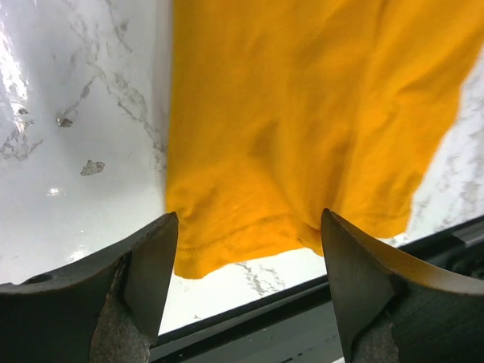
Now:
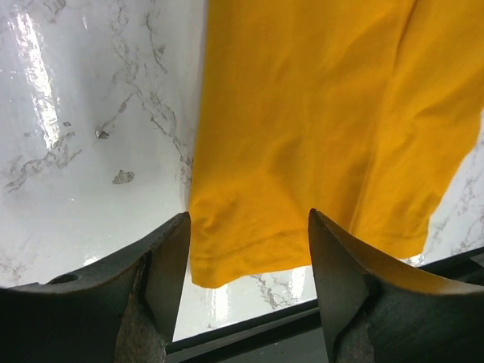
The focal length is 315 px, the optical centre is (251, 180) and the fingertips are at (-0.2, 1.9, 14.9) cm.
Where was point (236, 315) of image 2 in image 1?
[221, 304]
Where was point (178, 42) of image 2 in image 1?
[142, 17]
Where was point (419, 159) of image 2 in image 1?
[401, 137]
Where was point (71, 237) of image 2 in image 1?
[39, 235]
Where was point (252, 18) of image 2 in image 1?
out of view
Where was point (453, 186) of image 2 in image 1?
[434, 163]
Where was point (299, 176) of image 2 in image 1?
[280, 159]
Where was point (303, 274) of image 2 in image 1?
[289, 259]
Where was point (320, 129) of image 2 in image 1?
[299, 109]
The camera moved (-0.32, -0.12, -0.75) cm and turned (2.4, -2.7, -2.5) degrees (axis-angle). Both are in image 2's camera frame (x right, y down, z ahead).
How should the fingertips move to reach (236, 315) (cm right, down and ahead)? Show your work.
Match in image 1: (221, 304)
Lens distortion: small
Without the rotation = (221, 304) rotated by (-2.4, 2.7, 2.5) degrees = (230, 318)
Shift in x = 230 - 236 = -6 px, too small to triangulate
Depth ~ 24.3 cm
Right of the camera = (x - centre x) * depth / focal length = (236 - 251) * 24.3 / 315 = -1.2 cm
Down from the camera = (y - centre y) * depth / focal length = (315 - 180) * 24.3 / 315 = 10.4 cm
From the fingertips = (right, down, depth) - fingertips = (-1.2, 10.4, 24.3) - (-0.2, 1.9, 14.9) = (-1.0, 8.5, 9.4) cm
Between the fingers? no
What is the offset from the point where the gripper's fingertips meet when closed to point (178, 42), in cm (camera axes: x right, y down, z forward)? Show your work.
Match in image 1: (142, 17)
Lens distortion: small
Without the rotation = (142, 17) rotated by (-2.4, 2.7, 2.5) degrees = (167, 31)
Shift in x = 167 - 178 = -11 px
Pixels from centre = 167 - 251 = -84 px
Depth = (focal length * move right - pixels from centre * move ahead) / shift = (315 * (-0.32) - (-84) * (-0.75)) / (-11) = (-100.8 - 63) / (-11) = -163.8 / (-11) = 14.9 cm
Right of the camera = (x - centre x) * depth / focal length = (178 - 251) * 14.9 / 315 = -3.5 cm
Down from the camera = (y - centre y) * depth / focal length = (42 - 180) * 14.9 / 315 = -6.5 cm
From the fingertips = (right, down, depth) - fingertips = (-3.5, -6.5, 14.9) - (-0.2, 1.9, 14.9) = (-3.3, -8.4, 0.0) cm
Between the fingers? no
